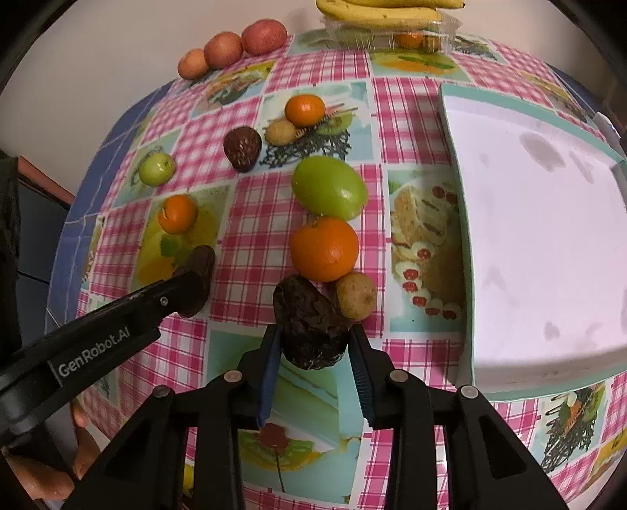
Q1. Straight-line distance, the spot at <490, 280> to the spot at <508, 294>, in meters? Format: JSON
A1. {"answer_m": 0.016}

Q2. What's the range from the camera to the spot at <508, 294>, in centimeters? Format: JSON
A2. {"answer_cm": 11.1}

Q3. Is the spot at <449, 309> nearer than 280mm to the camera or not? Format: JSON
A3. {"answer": true}

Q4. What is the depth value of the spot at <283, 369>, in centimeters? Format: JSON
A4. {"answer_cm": 13.7}

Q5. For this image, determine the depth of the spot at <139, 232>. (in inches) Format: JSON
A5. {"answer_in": 8.3}

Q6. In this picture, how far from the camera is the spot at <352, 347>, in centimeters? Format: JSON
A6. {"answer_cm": 10.6}

